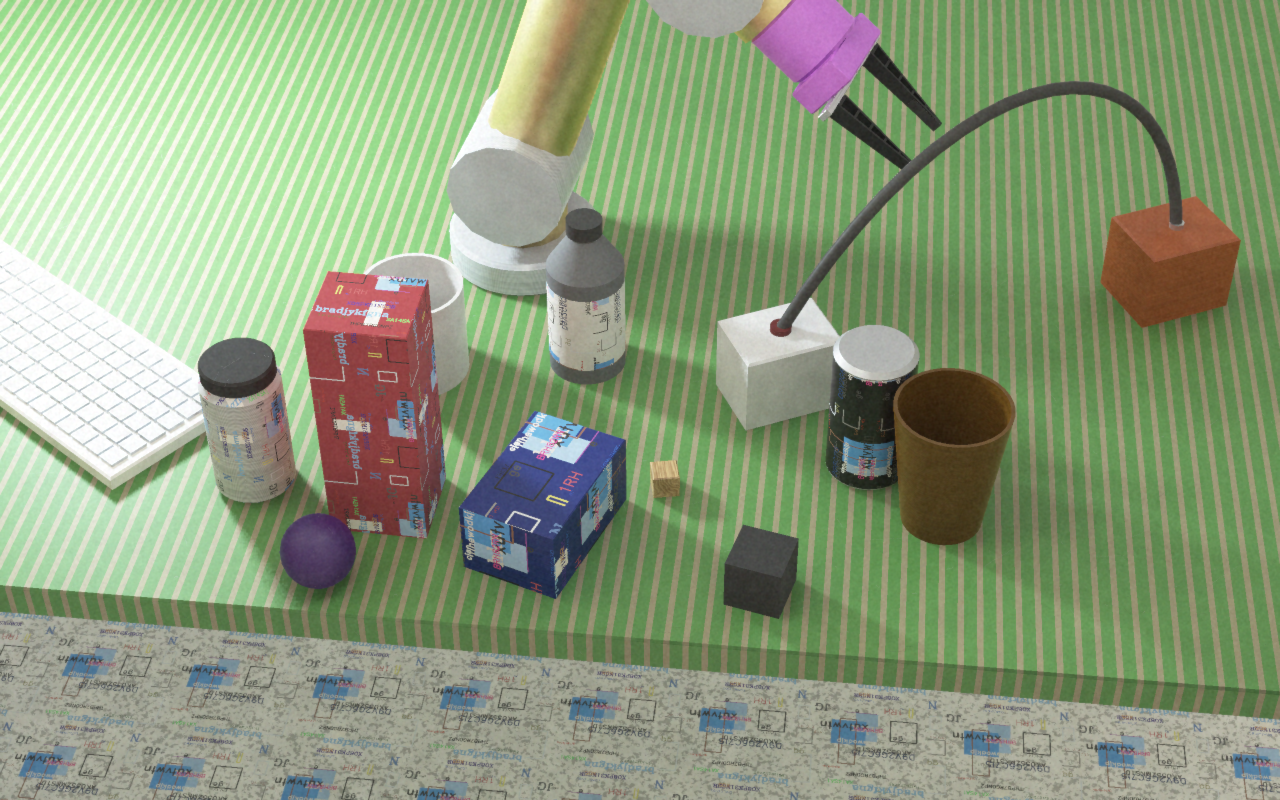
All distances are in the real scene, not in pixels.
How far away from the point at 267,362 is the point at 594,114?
595 millimetres

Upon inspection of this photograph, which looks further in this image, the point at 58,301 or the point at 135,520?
the point at 58,301

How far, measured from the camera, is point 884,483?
1.663 metres

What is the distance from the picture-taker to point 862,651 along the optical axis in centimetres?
154.1

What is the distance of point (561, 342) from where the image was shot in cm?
175.0

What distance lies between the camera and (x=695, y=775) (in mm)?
2632

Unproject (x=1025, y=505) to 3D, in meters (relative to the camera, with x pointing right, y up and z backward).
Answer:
(0.304, -0.083, -1.657)

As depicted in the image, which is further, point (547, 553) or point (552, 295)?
point (552, 295)

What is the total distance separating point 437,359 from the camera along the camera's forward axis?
5.700ft

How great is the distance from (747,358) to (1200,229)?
428 mm

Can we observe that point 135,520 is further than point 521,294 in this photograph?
No

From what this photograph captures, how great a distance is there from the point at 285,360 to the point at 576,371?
0.252 meters

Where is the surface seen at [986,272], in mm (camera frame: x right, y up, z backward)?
(310, 114, -1885)

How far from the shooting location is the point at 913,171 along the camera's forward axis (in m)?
1.646

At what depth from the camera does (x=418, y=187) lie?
1.989 metres

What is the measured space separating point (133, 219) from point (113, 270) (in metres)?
0.078

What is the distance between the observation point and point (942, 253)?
1906mm

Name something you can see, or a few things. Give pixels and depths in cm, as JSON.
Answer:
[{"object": "cube", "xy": [760, 571], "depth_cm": 154.3}, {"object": "cup", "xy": [949, 472], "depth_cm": 156.0}]
